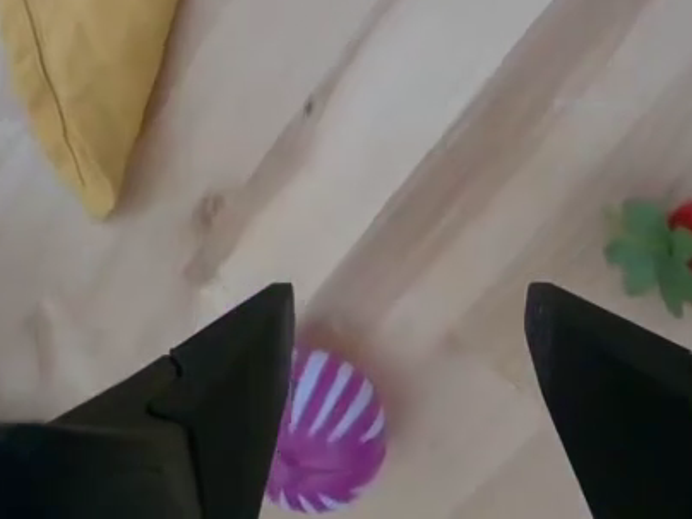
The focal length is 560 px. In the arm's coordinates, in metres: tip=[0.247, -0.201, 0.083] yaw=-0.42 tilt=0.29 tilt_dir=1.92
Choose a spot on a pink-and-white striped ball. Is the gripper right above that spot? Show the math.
Pink-and-white striped ball: at (324, 454)
Going straight down, the gripper lands at: (445, 234)
Offset right in the picture ≈ -0.034 m
Offset up in the picture ≈ -0.066 m
Picture right, in the arm's axes = (cos(yaw), sin(yaw)) = (cos(-0.42), sin(-0.42)) = (0.913, -0.408)
Picture up, in the arm's axes = (-sin(yaw), cos(yaw)) = (0.408, 0.913)
Move = offset right × picture right + offset up × picture up = -0.034 × (0.913, -0.408) + (-0.066) × (0.408, 0.913) = (-0.058, -0.046) m
New position = tip + move = (0.247, -0.201) + (-0.058, -0.046) = (0.189, -0.247) m
Distance to move = √((-0.058)² + (-0.046)²) = 0.074 m
Lined up (within 0.02 m)? 0.074 ≥ 0.02, so no
